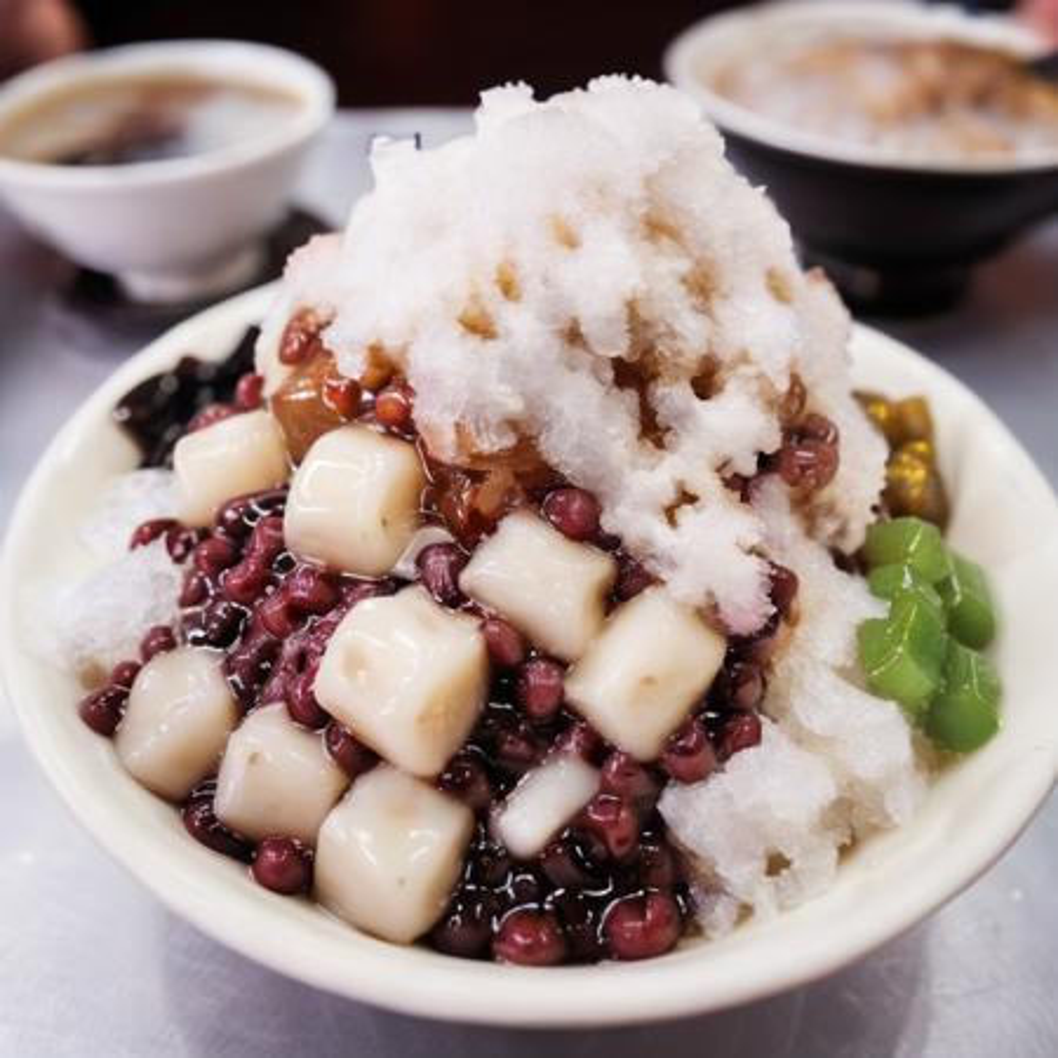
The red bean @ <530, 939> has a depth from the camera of 27.9 cm.
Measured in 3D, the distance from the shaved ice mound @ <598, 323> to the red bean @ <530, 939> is 9.4 cm.
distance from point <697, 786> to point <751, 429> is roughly 5.7 cm
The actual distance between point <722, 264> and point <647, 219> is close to 1.6 cm.
